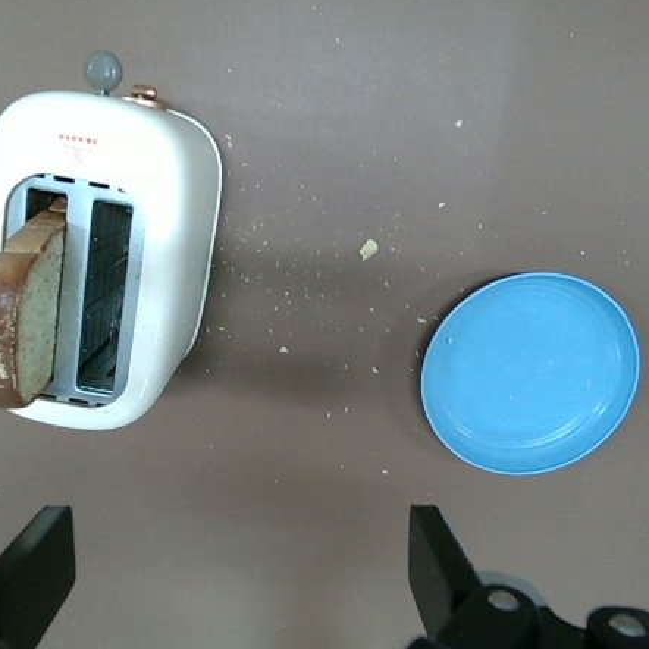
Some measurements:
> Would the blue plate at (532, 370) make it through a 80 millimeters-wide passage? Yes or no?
no
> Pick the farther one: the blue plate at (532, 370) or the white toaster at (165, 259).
the blue plate
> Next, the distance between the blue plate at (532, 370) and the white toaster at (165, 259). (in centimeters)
36.8 centimeters
